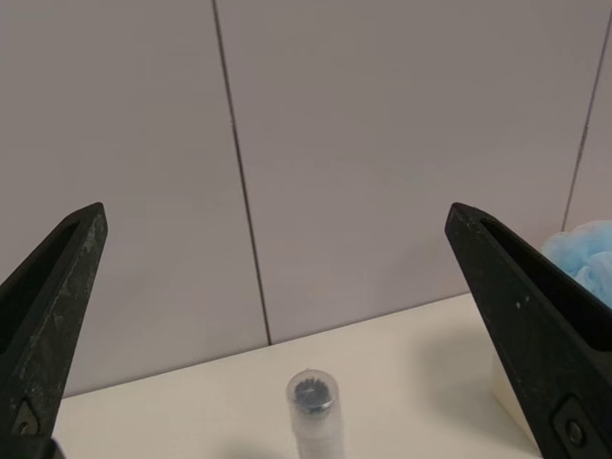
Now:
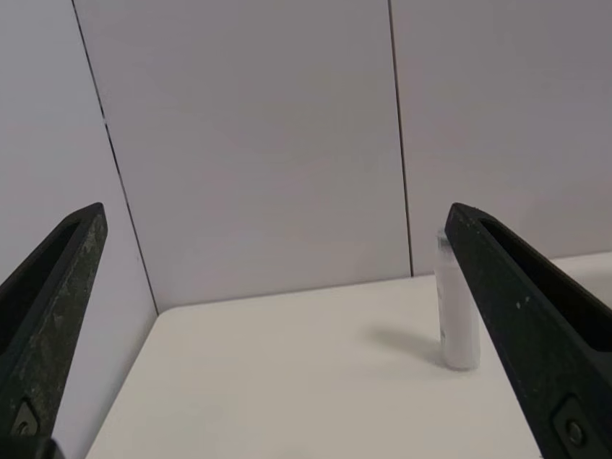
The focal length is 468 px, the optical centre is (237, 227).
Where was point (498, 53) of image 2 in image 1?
[352, 105]
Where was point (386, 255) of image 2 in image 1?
[233, 329]
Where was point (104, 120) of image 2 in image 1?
out of view
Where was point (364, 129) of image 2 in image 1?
[198, 199]
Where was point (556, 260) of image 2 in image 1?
[412, 313]
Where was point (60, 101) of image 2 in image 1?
out of view
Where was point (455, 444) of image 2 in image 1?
out of view
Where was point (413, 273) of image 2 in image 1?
[271, 342]
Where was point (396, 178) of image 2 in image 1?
[242, 251]
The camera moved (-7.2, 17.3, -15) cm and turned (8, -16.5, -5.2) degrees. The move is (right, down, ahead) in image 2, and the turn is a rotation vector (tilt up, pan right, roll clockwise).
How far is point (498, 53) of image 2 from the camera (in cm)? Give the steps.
Match in image 1: (352, 105)
Lens distortion: small
With the camera's turn undone = (352, 105) rotated by (-8, 16.5, 5.2) degrees = (514, 181)
Parallax in y = 181 - 53 = 128 px
Pixels from centre = 181 - 227 = -46 px
Depth = (focal length × move down - pixels from centre × move ahead) / parallax = (468 × 17.3 - (-46) × (-15)) / 128 = (8096.4 - 690) / 128 = 7406.4 / 128 = 57.9 cm
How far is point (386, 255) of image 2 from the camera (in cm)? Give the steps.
Match in image 1: (233, 329)
Lens distortion: small
With the camera's turn undone = (233, 329) rotated by (-8, 16.5, 5.2) degrees = (361, 411)
Parallax in y = 411 - 255 = 156 px
Pixels from centre = 411 - 227 = 184 px
Depth = (focal length × move down - pixels from centre × move ahead) / parallax = (468 × 17.3 - 184 × (-15)) / 156 = (8096.4 - (-2760)) / 156 = 10856.4 / 156 = 69.6 cm
